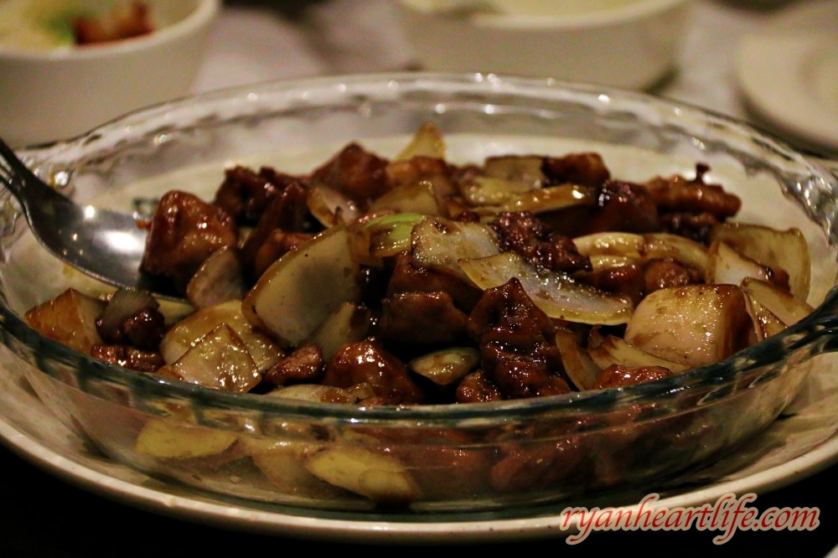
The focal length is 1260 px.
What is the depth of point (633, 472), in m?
0.308
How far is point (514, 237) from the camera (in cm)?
36.3
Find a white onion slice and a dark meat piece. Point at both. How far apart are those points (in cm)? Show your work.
White onion slice: pixel (550, 289), depth ≈ 34.9 cm
Dark meat piece: pixel (516, 343), depth ≈ 32.7 cm
Gap across the image ≈ 1.8 cm
Depth gap = 34.9 - 32.7 = 2.2 cm
Total distance = √(gap across the image² + depth gap²) = √(1.8² + 2.2²) = 2.8 cm
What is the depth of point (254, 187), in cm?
41.9
